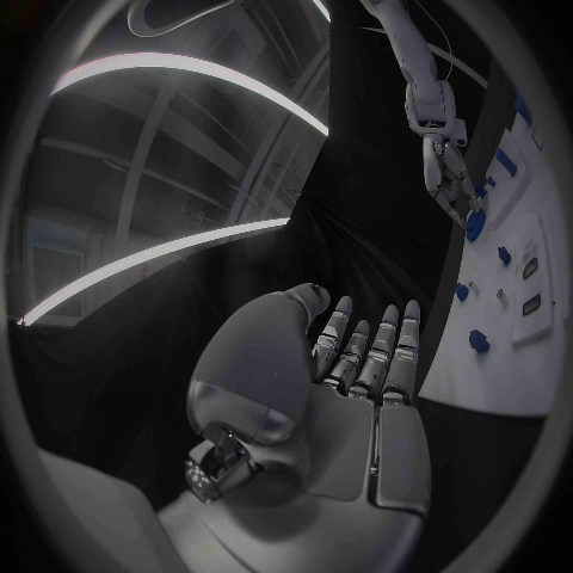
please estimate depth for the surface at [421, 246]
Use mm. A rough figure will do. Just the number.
976
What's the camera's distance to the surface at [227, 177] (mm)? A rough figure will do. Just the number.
2162
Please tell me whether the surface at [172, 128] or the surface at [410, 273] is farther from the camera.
surface at [172, 128]
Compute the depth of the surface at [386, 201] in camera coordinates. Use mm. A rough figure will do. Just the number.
1125
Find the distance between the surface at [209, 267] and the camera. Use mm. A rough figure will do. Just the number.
907
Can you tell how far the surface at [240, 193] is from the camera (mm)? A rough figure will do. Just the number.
2474
